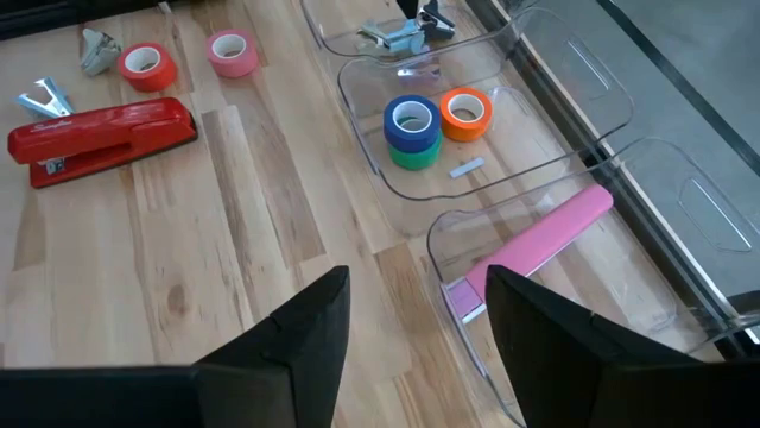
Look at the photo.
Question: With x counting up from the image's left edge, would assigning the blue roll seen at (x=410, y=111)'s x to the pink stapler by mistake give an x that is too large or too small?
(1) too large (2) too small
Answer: 2

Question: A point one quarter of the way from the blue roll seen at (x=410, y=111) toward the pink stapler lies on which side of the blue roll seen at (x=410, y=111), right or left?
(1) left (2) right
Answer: 2

